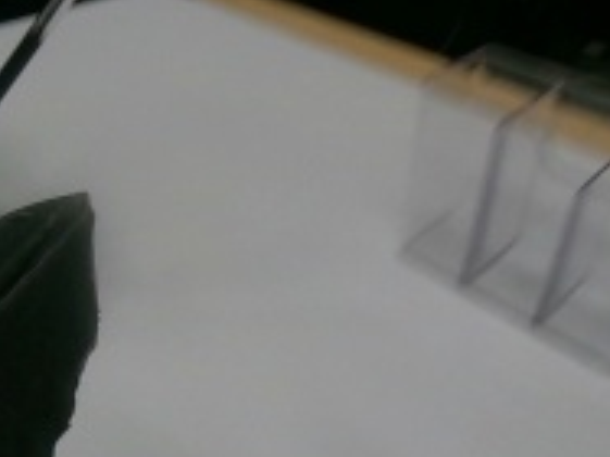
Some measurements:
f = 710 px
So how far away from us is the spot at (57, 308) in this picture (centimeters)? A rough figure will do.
8 centimeters

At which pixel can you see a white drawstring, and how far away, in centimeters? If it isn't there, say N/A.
N/A

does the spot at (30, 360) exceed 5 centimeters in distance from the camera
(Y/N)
Y

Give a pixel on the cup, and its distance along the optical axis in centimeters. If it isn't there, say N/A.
N/A

